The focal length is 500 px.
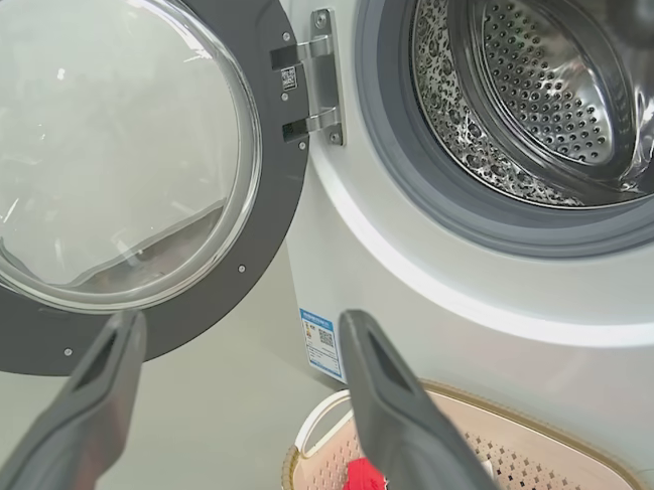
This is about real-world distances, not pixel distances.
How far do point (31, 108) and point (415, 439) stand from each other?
415 millimetres

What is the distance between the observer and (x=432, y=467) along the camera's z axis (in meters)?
0.079

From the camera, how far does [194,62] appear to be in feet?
1.471

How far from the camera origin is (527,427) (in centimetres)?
53.9

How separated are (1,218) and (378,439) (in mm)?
400

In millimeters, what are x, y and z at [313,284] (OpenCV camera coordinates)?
(-22, 55, 710)

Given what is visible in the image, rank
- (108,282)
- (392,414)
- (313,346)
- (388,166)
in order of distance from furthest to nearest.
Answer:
(313,346) → (388,166) → (108,282) → (392,414)

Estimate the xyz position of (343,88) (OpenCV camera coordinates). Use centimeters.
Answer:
(1.2, -16.4, 56.6)

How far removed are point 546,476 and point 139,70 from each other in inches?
22.02

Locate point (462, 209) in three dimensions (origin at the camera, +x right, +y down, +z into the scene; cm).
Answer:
(12.9, -3.3, 54.1)

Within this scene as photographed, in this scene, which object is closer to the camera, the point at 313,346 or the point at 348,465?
the point at 348,465

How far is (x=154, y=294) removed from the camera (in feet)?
1.518

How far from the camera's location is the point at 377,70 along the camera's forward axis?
509 millimetres

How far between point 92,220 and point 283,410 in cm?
49.5

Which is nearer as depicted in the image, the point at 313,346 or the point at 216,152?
the point at 216,152

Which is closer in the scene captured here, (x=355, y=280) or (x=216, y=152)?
(x=216, y=152)

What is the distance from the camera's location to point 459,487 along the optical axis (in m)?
0.075

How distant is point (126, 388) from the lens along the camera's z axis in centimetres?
9.0

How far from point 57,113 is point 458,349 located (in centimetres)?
47.4

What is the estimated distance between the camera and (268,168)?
54.4 cm

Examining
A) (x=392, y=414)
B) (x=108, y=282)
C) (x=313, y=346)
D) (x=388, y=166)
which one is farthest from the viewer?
(x=313, y=346)

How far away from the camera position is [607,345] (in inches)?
18.83

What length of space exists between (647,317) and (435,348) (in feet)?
0.681
